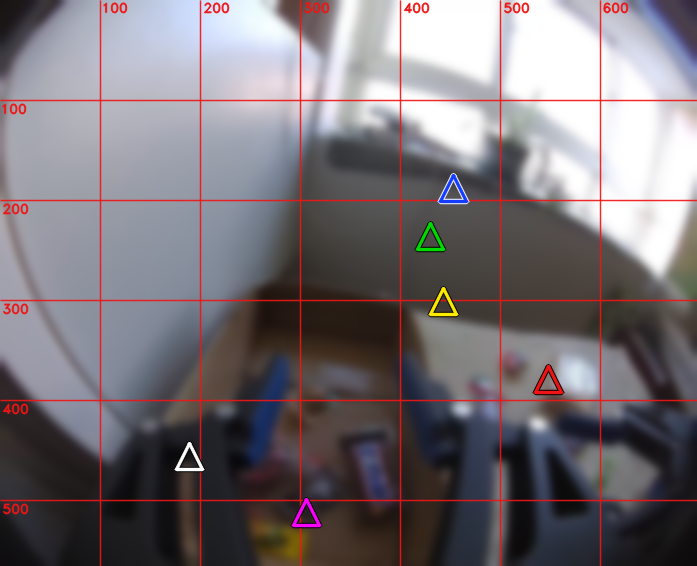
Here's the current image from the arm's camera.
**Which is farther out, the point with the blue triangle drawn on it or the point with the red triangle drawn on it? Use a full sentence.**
Between the point with the red triangle drawn on it and the point with the blue triangle drawn on it, the one that lies farther from the camera is the point with the blue triangle drawn on it.

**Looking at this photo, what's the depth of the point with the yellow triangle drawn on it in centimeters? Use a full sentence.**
The point with the yellow triangle drawn on it appears at a camera distance of 74.8 centimeters.

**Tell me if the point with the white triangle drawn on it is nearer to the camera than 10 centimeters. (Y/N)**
Y.

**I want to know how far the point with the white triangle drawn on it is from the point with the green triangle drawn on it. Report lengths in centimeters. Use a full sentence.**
In the real scene, the point with the white triangle drawn on it and the point with the green triangle drawn on it are separated by 67.8 centimeters, point to point.

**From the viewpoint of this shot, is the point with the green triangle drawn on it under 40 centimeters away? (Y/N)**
N.

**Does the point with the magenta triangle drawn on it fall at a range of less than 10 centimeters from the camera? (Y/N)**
N.

